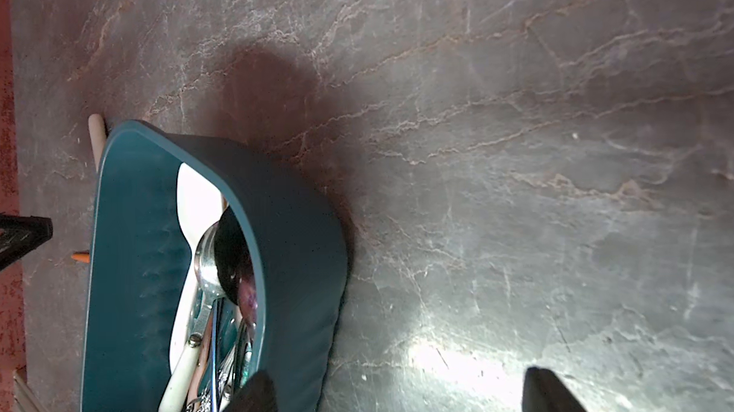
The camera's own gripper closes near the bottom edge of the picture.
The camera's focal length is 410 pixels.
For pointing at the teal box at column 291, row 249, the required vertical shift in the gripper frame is down.
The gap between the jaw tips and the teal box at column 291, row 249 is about 3.7 inches.
